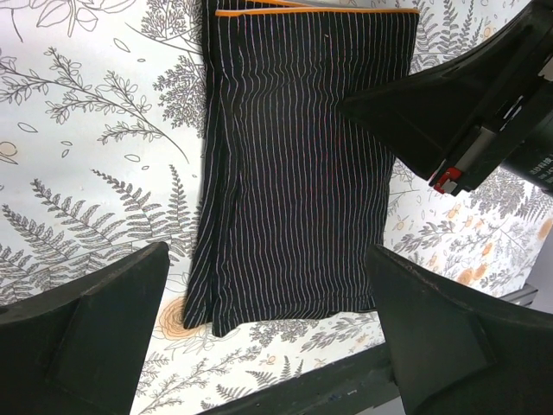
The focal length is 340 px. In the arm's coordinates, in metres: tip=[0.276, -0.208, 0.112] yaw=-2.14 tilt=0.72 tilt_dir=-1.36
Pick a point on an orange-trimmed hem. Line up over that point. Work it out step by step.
Orange-trimmed hem: at (221, 13)
Going straight down, the gripper lands at: (193, 191)
Gap right in the image ≈ 0.019 m
Gap up in the image ≈ 0.102 m
Image right, in the arm's axes = (cos(yaw), sin(yaw)) = (cos(-2.14), sin(-2.14)) = (-0.539, -0.842)
Image up, in the arm's axes = (-sin(yaw), cos(yaw)) = (0.842, -0.539)
Move = gap right * image right + gap up * image up = 0.019 * (-0.539, -0.842) + 0.102 * (0.842, -0.539) = (0.076, -0.071) m
New position = tip + move = (0.276, -0.208) + (0.076, -0.071) = (0.352, -0.279) m
Distance to move = sqrt(0.076^2 + (-0.071)^2) = 0.104 m
Lined up before moving (within 0.02 m)? 0.104 >= 0.02, so no
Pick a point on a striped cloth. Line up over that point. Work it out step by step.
Striped cloth: at (296, 177)
Going straight down, the gripper lands at: (193, 191)
Gap right in the image ≈ 0.076 m
Gap up in the image ≈ 0.000 m
Image right, in the arm's axes = (cos(yaw), sin(yaw)) = (cos(-2.14), sin(-2.14)) = (-0.539, -0.842)
Image up, in the arm's axes = (-sin(yaw), cos(yaw)) = (0.842, -0.539)
Move = gap right * image right + gap up * image up = 0.076 * (-0.539, -0.842) + 0.000 * (0.842, -0.539) = (-0.041, -0.064) m
New position = tip + move = (0.276, -0.208) + (-0.041, -0.064) = (0.235, -0.272) m
Distance to move = sqrt((-0.041)^2 + (-0.064)^2) = 0.076 m
Lined up before moving (within 0.02 m)? 0.076 >= 0.02, so no
